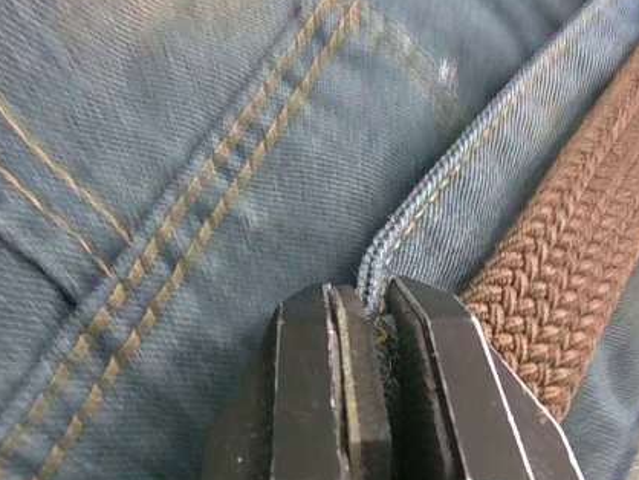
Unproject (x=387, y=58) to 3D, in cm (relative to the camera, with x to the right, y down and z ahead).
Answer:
(1.4, -3.7, 12.5)

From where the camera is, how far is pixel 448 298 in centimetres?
8.1

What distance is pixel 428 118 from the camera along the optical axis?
4.85 inches

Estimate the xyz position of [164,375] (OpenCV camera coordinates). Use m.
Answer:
(-0.022, 0.019, 0.084)

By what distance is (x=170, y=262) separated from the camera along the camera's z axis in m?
0.090

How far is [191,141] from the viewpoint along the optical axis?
10.0cm

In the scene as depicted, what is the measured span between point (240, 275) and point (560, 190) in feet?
0.210

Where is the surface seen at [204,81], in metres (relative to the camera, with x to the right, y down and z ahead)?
(-0.020, -0.027, 0.107)

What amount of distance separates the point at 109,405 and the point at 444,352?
0.044m

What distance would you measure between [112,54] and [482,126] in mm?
70

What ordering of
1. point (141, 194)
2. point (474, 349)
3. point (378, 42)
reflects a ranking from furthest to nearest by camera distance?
point (378, 42), point (141, 194), point (474, 349)

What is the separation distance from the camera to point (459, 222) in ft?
0.364

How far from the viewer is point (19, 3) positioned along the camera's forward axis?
0.094 meters

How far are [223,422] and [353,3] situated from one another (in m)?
0.094

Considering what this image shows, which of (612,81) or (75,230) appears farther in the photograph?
(612,81)

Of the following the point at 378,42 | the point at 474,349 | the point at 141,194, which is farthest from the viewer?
the point at 378,42

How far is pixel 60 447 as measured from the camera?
0.246ft

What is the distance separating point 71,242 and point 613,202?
0.100 m

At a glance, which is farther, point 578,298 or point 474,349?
point 578,298

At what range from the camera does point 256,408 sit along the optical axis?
64 millimetres

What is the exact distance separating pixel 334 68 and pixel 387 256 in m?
0.040

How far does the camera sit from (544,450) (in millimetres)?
59
